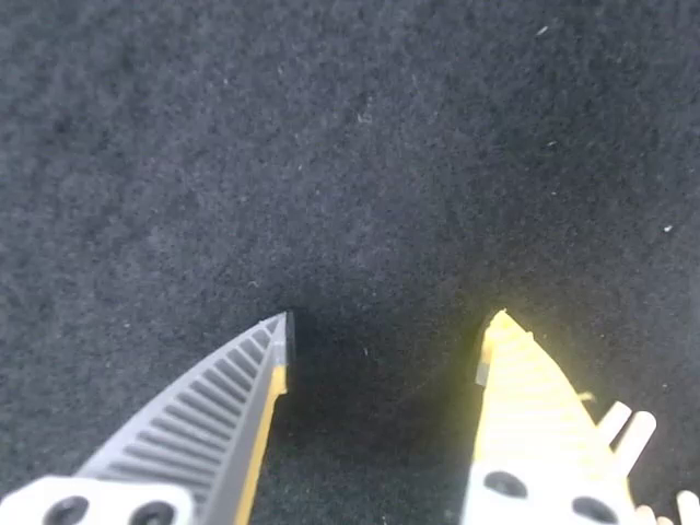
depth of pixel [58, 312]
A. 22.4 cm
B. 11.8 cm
B. 11.8 cm
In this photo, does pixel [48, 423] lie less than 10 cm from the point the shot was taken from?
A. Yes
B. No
B. No
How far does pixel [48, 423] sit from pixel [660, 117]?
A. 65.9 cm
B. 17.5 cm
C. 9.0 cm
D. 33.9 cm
B. 17.5 cm
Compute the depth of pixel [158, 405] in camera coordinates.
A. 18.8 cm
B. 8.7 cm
B. 8.7 cm
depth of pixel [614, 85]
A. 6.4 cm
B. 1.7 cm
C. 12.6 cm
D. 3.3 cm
C. 12.6 cm
